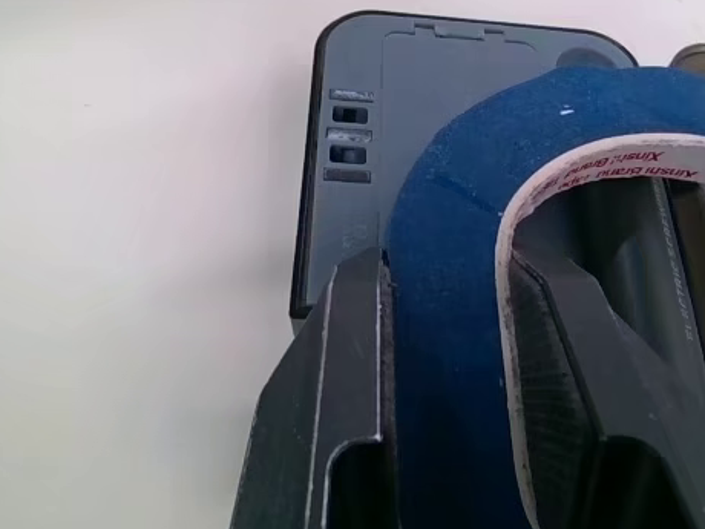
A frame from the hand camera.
Tell me the distance between the camera and pixel <564, 140>. Tell me briefly.
Depth: 101 mm.
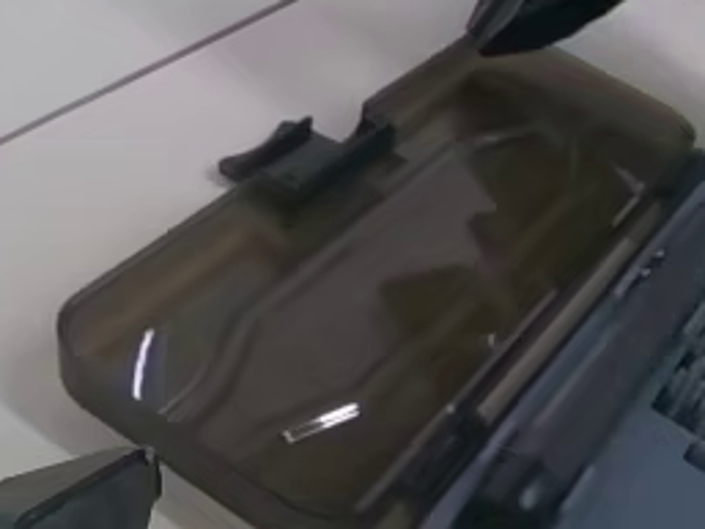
Tell me the distance between the camera and pixel <544, 12>. Tell me briefly.
Depth: 316 mm.
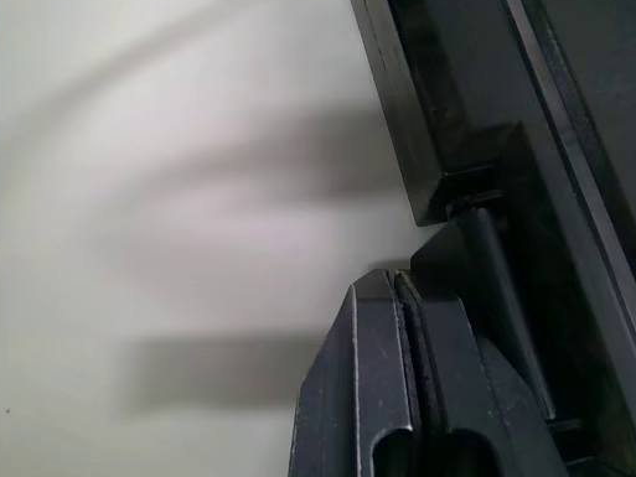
Tell me the distance between the camera and pixel <153, 238>. Tell me briefly.
Depth: 109 mm.
